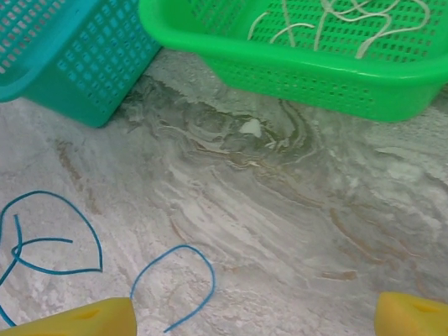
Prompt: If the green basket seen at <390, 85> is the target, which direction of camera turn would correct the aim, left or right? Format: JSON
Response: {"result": "right"}

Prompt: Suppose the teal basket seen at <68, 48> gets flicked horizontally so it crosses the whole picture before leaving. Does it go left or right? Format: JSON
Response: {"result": "right"}

